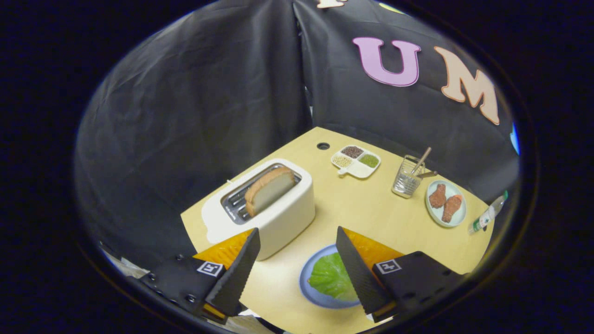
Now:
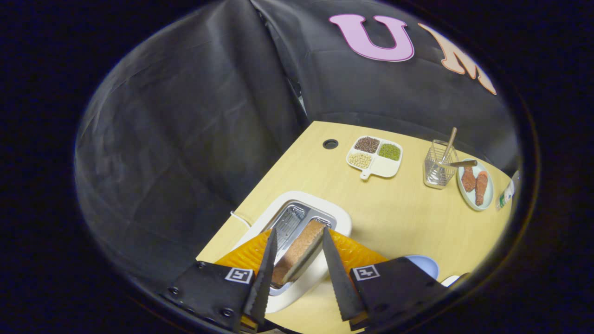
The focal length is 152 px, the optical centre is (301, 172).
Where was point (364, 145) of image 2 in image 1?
[349, 152]
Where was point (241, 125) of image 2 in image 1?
[257, 115]
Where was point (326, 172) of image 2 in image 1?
[313, 165]
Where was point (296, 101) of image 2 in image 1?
[307, 107]
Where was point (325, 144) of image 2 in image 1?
[318, 146]
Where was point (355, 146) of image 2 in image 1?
[342, 151]
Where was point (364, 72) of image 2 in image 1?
[370, 93]
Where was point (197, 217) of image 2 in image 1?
[195, 181]
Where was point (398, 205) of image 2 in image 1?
[362, 200]
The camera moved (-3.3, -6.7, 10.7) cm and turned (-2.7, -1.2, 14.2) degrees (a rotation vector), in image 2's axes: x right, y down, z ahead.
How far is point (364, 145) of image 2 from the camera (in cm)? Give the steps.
Match in image 1: (349, 152)
Lens distortion: too large to triangulate
Depth by eye ≈ 46.0 cm
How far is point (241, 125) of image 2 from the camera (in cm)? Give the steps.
Match in image 1: (257, 115)
Lens distortion: too large to triangulate
Depth by eye ≈ 53.3 cm
